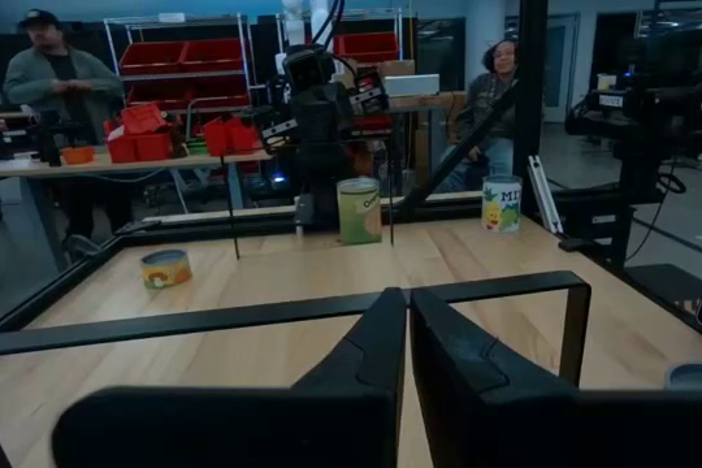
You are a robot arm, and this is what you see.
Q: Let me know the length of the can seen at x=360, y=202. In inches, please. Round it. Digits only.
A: 4
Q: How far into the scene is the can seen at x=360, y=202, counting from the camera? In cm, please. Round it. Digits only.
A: 65
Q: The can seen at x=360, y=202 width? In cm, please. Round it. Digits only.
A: 6
